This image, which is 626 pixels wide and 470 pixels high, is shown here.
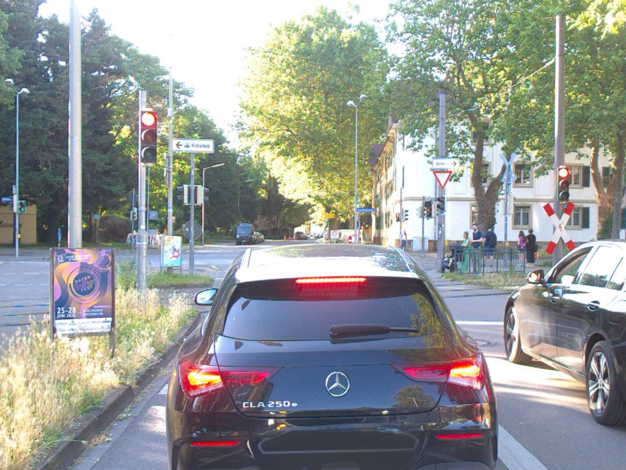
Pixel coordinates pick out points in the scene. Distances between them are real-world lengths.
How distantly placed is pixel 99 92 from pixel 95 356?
179 ft

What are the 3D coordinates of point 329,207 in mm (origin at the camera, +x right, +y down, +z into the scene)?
(1434, -2256, 67462)

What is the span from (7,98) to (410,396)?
4598 cm

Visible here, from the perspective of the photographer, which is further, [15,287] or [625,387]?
[15,287]

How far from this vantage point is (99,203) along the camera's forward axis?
61322 millimetres

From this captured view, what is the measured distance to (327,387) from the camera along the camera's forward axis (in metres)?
3.59

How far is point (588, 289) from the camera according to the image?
692 cm

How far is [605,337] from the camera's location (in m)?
6.54

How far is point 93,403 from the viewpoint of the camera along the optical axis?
6.38 m

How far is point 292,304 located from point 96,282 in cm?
492

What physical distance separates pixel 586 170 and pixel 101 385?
187ft

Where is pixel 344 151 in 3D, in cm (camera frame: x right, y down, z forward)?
(263, -652, 6420)

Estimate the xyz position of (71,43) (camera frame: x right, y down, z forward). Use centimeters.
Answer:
(-254, -192, 825)

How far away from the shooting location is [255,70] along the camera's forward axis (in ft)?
212

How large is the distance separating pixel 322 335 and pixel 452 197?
55.6 metres

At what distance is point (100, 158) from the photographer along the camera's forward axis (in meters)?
58.6

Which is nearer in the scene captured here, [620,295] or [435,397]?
[435,397]

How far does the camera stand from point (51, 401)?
573 cm

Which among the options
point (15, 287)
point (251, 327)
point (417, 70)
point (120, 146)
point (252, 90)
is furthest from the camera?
point (252, 90)

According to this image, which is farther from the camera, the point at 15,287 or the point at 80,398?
the point at 15,287

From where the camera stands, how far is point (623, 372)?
5867mm

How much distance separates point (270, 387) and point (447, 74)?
1622 inches

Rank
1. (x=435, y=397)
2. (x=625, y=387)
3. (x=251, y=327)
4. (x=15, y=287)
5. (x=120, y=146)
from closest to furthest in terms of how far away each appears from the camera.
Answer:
(x=435, y=397) → (x=251, y=327) → (x=625, y=387) → (x=15, y=287) → (x=120, y=146)
